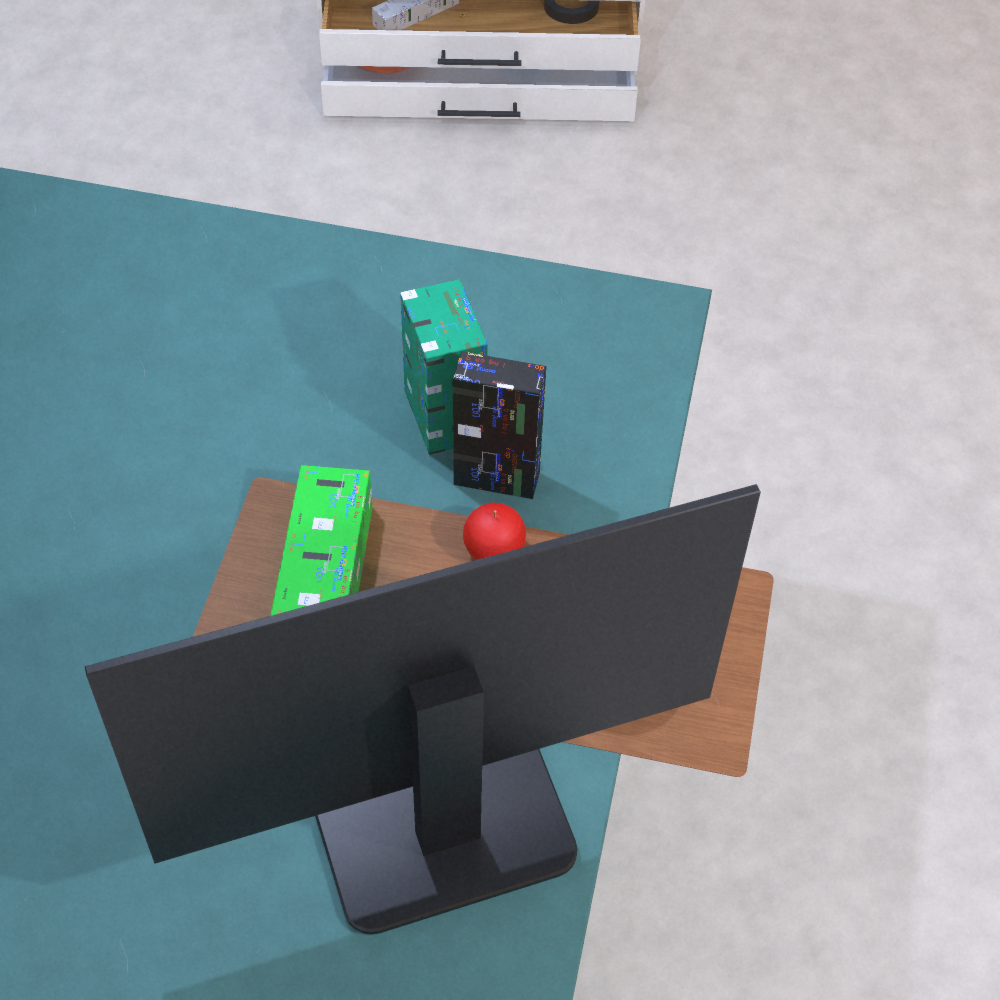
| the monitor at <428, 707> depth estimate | 4.2 feet. |
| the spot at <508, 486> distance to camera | 5.7 feet. |
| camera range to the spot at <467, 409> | 5.4 feet. |
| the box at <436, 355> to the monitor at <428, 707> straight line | 1.6 feet. |
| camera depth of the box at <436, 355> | 5.4 feet. |
